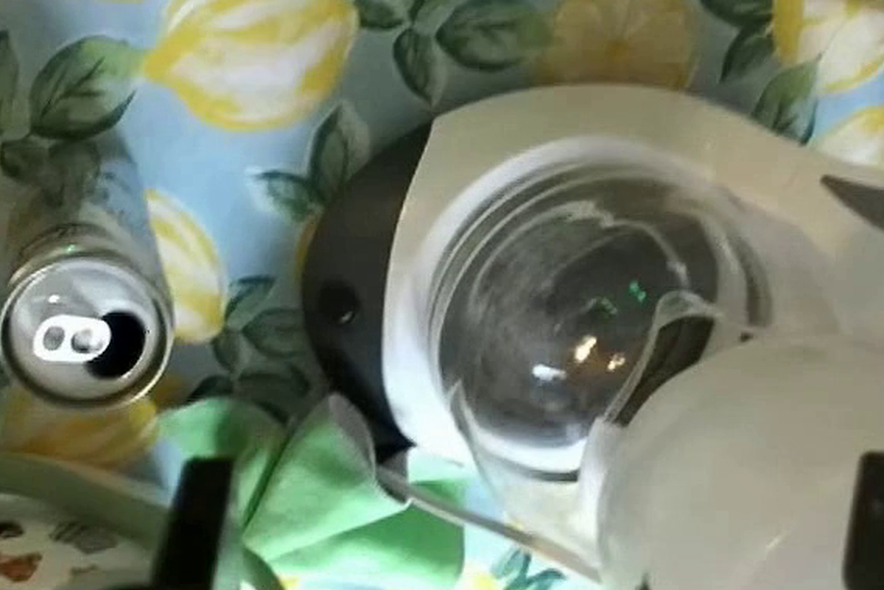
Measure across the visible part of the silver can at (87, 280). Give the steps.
Real size ≈ 4.8 cm
Edges: (14, 269), (168, 294)
Size in pixels = √((168 − 14)² + (294 − 269)²) = 156 px
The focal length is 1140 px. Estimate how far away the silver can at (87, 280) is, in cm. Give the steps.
Distance from the camera = focal length × real size ÷ size in pixels = 1140 × 4.8 ÷ 156 = 35.1 cm
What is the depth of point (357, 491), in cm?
52.2
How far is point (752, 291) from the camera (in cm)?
48.9
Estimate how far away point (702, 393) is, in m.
0.342
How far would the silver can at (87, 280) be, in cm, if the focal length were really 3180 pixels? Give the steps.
Distance from the camera = focal length × real size ÷ size in pixels = 3180 × 4.8 ÷ 156 = 97.8 cm
